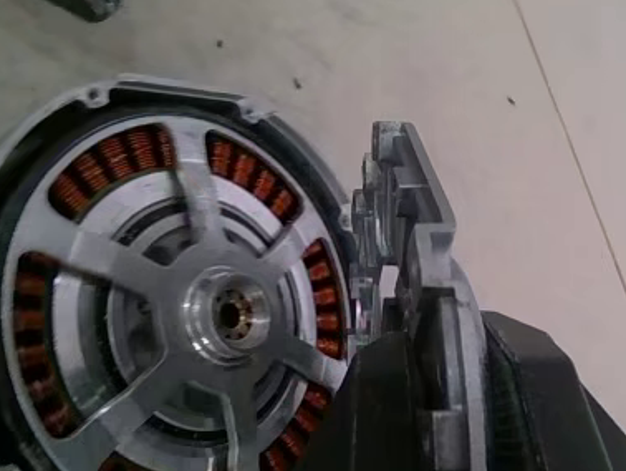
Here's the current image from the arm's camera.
The spoked rotor near (216,315): less than 24 cm from camera?
A: No
B: Yes
-> B
Does the camera see the lid near (416,257) from a shorter distance than the motor housing near (125,332)?
A: No
B: Yes
-> B
Is pixel (542,158) less than 70 cm from the camera?
A: Yes
B: No
-> A
Report the depth value at pixel (58,281).
A: 28.4 cm
B: 13.8 cm
-> B
Of pixel (545,451) and pixel (40,274), which is a longer way from the camera?
A: pixel (545,451)
B: pixel (40,274)
-> B
Give an estimate of the distance between the lid near (416,257) and the spoked rotor near (216,315).
A: 5.3 cm
B: 7.6 cm
-> B
How far does the camera sit from pixel (22,347)?
A: 13.0 cm
B: 20.1 cm
-> A
